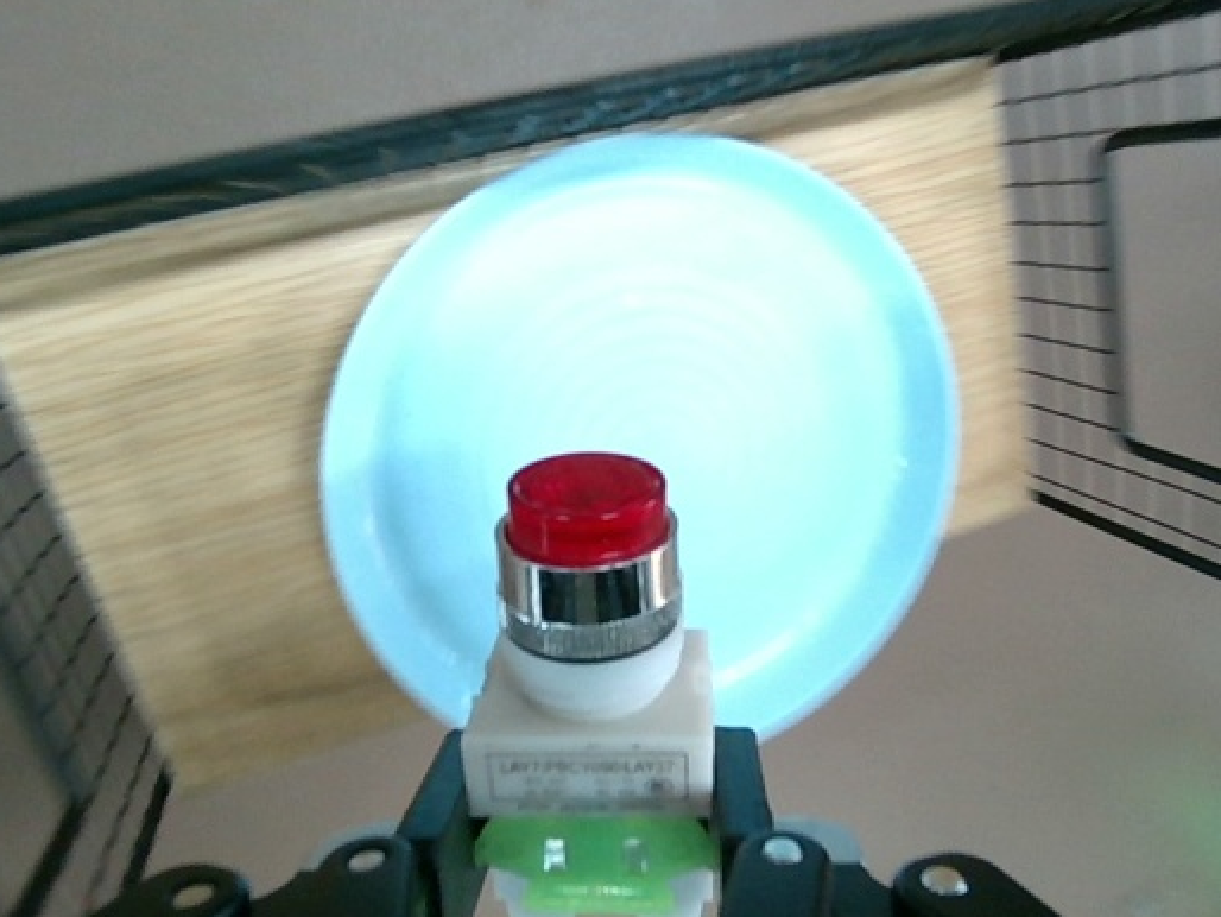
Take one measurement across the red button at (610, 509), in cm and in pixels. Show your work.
Physical size ≈ 2.4 cm
Edges: (509, 509), (666, 509)
Size in pixels = 666 − 509 = 157 px
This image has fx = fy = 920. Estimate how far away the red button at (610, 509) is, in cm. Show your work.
Depth = focal length × physical size / size in pixels = 920 × 2.4 / 157 = 14.1 cm
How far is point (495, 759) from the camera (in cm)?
14.0
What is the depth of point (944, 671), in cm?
55.4
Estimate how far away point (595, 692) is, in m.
0.139
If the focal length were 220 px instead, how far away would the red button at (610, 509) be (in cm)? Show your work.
Depth = focal length × physical size / size in pixels = 220 × 2.4 / 157 = 3.4 cm
